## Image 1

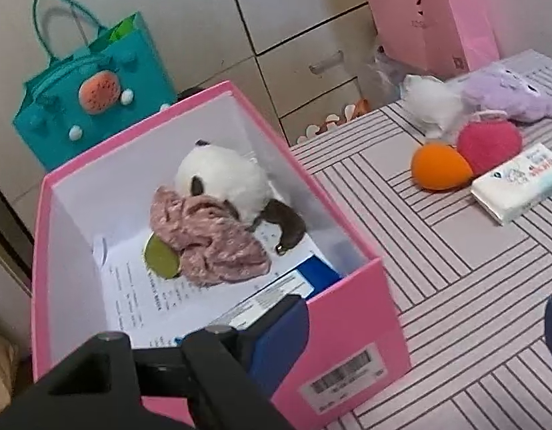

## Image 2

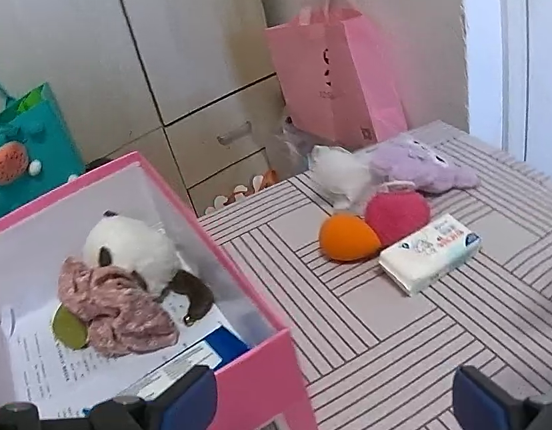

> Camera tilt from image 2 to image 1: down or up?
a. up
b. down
b
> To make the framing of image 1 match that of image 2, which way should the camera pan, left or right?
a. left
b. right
b
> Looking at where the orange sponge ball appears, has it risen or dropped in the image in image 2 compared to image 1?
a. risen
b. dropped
b
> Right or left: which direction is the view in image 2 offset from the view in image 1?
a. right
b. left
a
